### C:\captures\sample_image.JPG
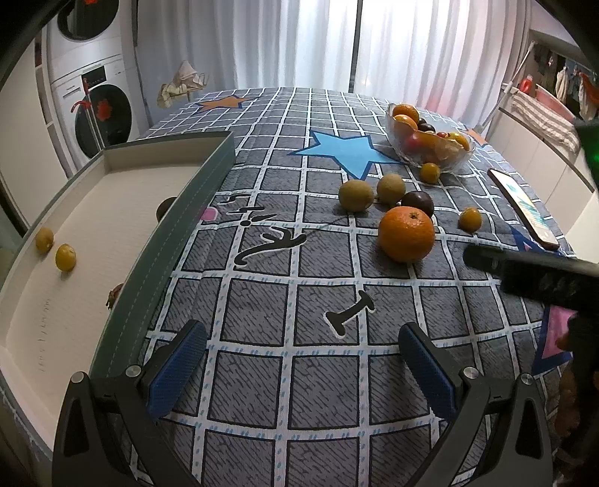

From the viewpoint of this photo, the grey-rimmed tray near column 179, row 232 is 0.136 m away.
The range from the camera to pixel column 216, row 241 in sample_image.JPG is 0.150 m.
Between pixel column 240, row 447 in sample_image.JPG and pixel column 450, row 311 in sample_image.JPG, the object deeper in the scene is pixel column 450, row 311 in sample_image.JPG.
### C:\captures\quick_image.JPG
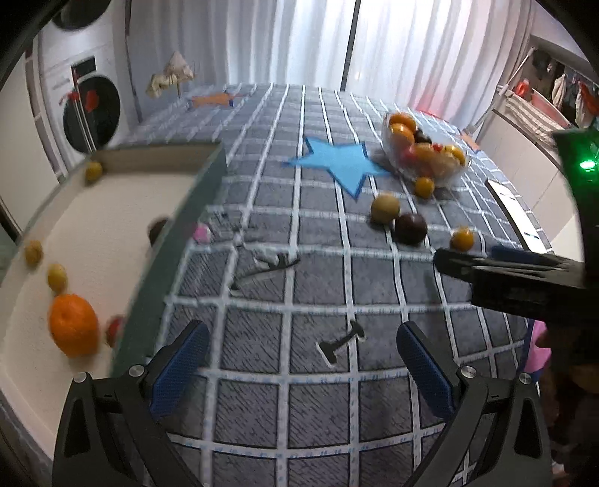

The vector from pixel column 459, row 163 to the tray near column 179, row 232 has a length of 0.284 m.
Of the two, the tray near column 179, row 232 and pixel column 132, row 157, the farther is pixel column 132, row 157.
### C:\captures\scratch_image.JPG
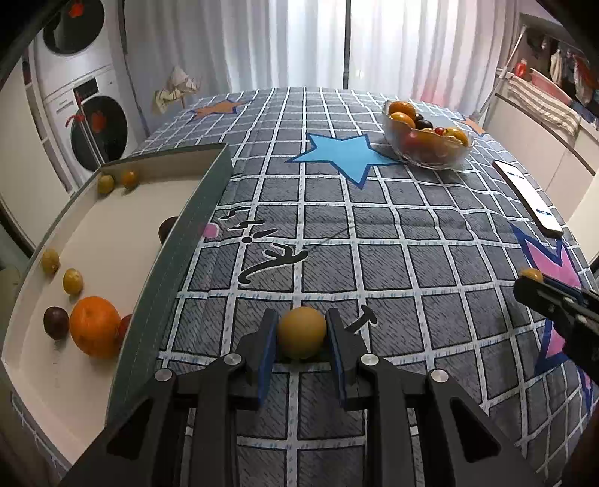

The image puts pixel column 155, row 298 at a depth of 0.110 m.
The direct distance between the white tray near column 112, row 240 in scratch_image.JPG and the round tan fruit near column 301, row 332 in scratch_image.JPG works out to 0.201 m.
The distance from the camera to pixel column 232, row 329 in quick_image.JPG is 0.124 m.
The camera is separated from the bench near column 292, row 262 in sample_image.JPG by 0.143 m.
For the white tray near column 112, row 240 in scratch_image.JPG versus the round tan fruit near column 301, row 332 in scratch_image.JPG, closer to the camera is the round tan fruit.
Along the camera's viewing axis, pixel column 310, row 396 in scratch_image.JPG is 0.102 m out.
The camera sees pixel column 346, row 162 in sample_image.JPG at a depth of 0.227 m.
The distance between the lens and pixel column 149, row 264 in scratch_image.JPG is 0.150 m.
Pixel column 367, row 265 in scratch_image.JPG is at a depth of 0.150 m.
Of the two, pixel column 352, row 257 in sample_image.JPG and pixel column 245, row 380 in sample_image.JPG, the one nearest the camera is pixel column 245, row 380 in sample_image.JPG.
